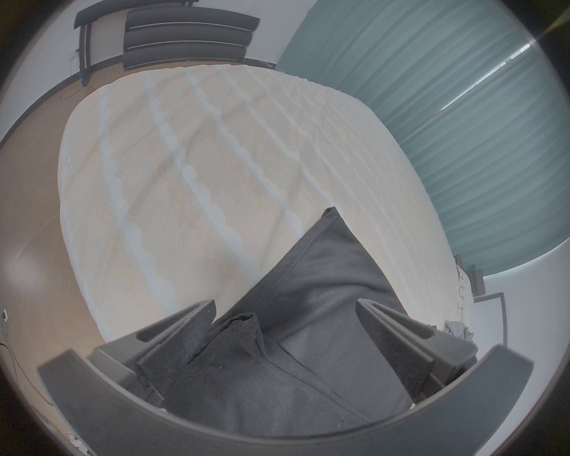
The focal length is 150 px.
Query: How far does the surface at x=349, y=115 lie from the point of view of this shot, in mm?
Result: 485mm
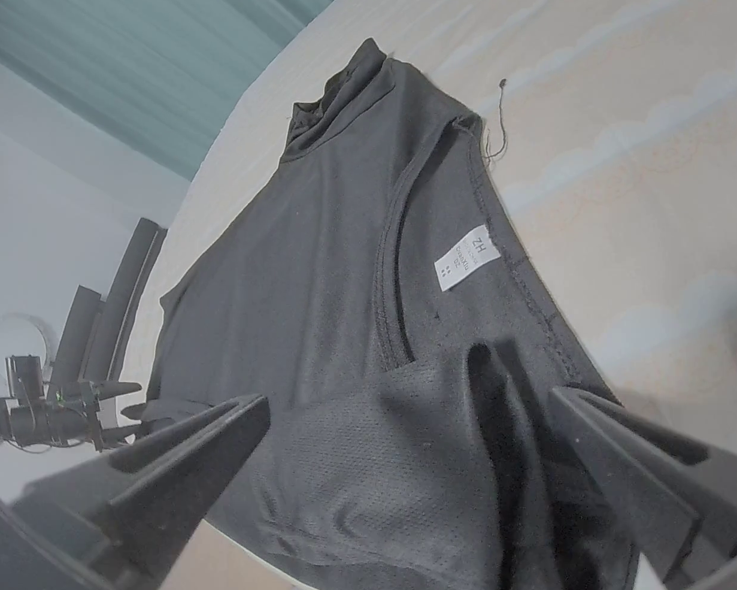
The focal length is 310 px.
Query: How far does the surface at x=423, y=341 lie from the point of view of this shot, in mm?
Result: 144mm
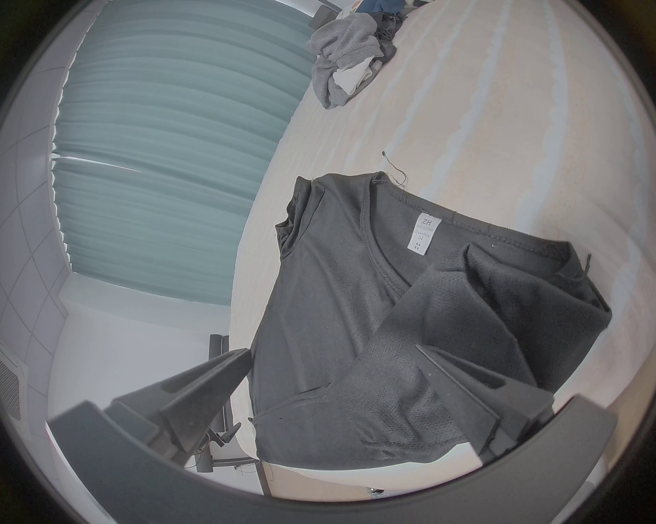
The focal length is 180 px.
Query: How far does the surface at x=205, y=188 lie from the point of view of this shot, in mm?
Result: 1326mm
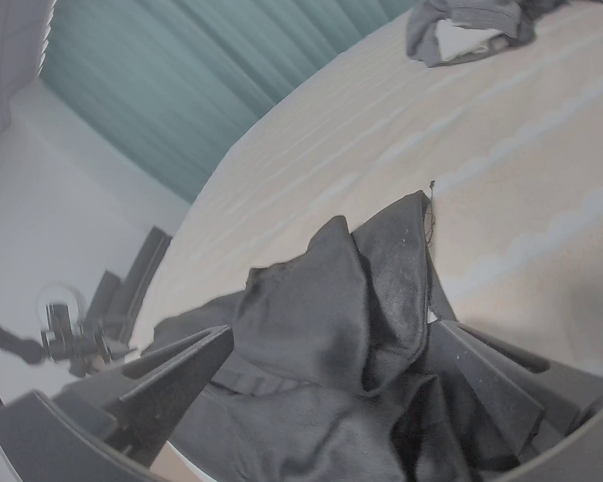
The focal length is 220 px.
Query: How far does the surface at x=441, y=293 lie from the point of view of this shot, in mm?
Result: 115mm
